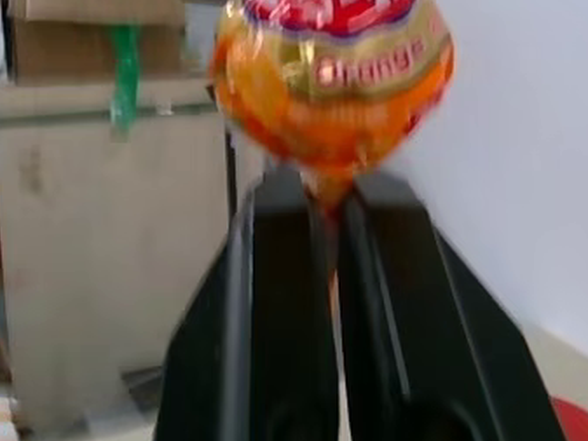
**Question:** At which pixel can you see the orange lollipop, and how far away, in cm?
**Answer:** x=335, y=72, 8.1 cm

